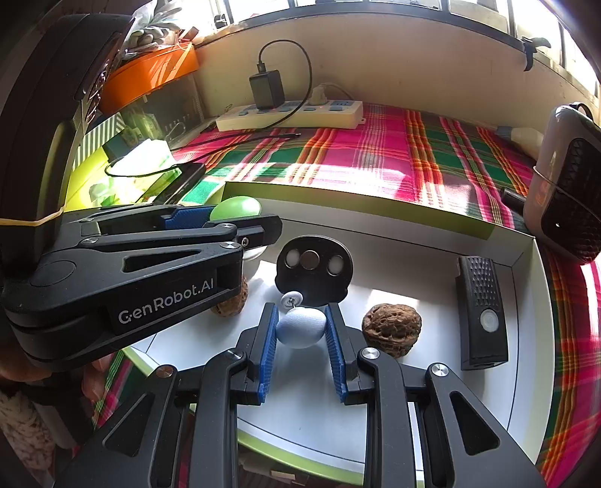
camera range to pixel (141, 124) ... 32.8 centimetres
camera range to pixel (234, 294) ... 8.2 centimetres
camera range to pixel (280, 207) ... 17.4 centimetres
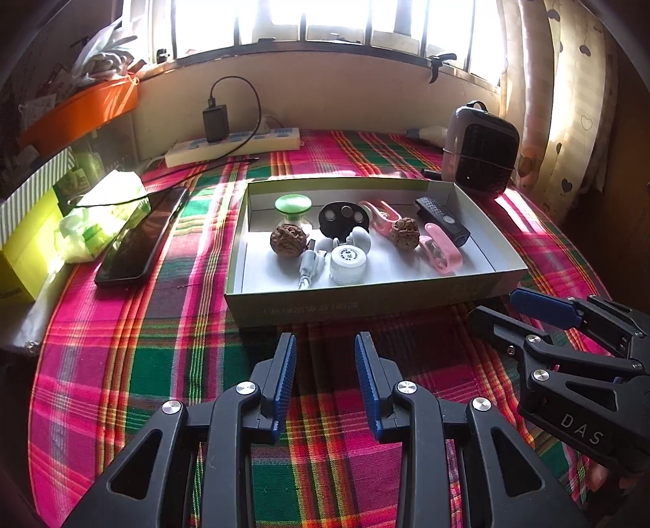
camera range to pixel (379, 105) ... 46.6 centimetres
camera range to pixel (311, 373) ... 14.5 centimetres
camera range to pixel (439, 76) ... 41.0 centimetres
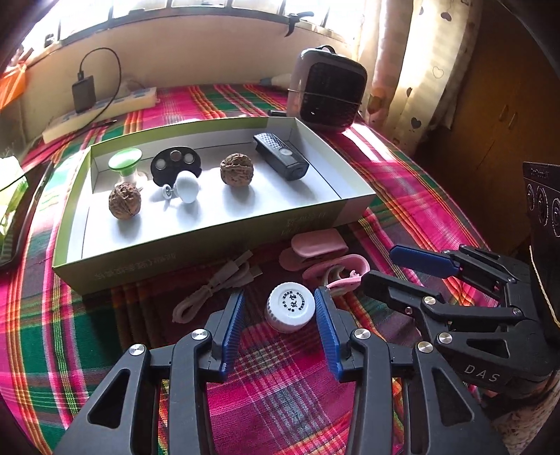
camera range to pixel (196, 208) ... 16.2 centimetres
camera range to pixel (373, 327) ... 13.2 centimetres
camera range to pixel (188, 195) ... 15.2 centimetres
